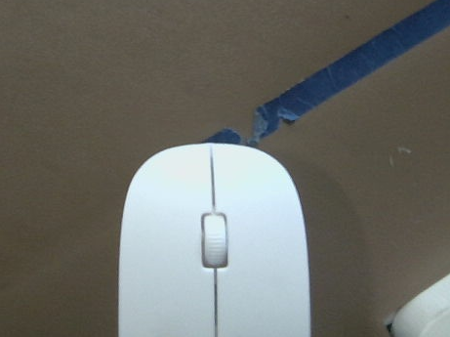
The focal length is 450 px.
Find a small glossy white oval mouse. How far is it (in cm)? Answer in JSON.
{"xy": [214, 263], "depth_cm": 13.1}
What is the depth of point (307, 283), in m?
0.13
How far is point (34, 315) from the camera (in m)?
0.16
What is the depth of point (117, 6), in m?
0.15
